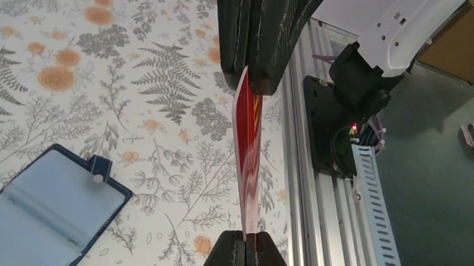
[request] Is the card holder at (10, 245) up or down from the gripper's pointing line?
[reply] down
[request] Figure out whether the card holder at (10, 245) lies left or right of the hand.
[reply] left
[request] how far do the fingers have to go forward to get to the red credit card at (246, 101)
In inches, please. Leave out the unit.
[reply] 0.5
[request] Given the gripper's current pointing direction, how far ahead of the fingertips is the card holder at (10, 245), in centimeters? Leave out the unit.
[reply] 15.0
